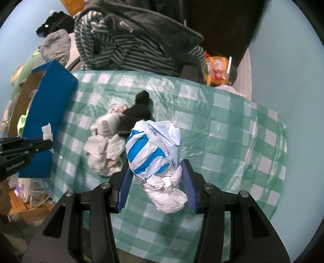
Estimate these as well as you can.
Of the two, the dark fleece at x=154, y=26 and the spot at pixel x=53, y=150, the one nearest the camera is the spot at pixel x=53, y=150.
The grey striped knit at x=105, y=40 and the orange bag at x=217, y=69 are 628 mm apart.
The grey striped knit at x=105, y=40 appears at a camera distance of 362 mm.
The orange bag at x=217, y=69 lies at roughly 628 mm from the camera.
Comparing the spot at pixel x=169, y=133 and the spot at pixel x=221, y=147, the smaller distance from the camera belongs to the spot at pixel x=169, y=133.
